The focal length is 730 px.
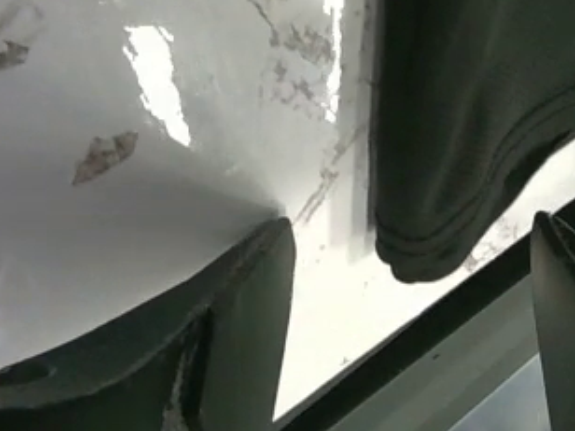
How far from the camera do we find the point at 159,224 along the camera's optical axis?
13.2 cm

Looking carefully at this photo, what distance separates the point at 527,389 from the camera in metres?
0.437

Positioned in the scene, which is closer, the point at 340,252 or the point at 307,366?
the point at 340,252

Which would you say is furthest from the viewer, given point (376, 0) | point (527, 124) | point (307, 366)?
point (307, 366)

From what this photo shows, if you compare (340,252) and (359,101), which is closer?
(359,101)

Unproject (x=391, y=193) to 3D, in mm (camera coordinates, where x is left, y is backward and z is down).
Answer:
(-23, -159, -5)

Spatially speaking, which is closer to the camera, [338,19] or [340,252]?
[338,19]

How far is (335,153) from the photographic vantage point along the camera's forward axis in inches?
5.86

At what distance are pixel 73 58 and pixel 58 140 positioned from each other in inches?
0.53

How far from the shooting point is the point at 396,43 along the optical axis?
0.131m

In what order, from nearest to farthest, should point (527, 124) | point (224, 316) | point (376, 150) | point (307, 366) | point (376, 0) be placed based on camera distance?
1. point (224, 316)
2. point (376, 0)
3. point (376, 150)
4. point (527, 124)
5. point (307, 366)

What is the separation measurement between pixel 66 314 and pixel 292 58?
0.058 m

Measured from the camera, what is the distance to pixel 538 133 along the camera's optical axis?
0.181 m

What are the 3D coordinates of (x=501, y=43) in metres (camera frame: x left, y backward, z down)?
(-0.043, -0.142, -0.035)

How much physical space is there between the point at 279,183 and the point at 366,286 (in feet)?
0.227

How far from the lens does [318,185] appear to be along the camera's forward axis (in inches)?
6.03

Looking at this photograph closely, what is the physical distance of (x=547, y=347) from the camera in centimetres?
12.7

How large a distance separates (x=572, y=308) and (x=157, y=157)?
0.068 metres

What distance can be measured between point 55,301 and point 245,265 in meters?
0.034

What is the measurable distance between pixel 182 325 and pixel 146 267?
0.044 meters

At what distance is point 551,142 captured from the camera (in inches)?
7.61

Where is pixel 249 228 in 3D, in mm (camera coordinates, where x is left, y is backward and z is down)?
(7, -150, 2)

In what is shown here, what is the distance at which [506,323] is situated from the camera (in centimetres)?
31.5
